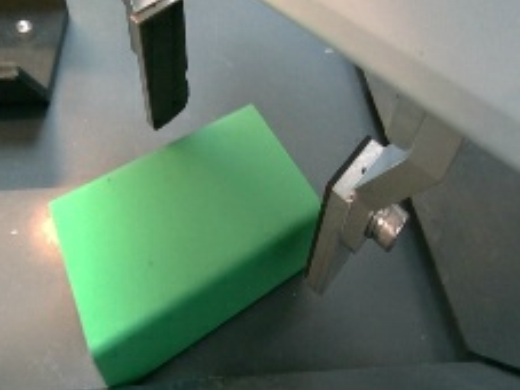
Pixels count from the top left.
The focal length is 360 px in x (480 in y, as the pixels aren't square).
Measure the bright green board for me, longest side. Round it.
4in.

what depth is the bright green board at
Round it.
5in.

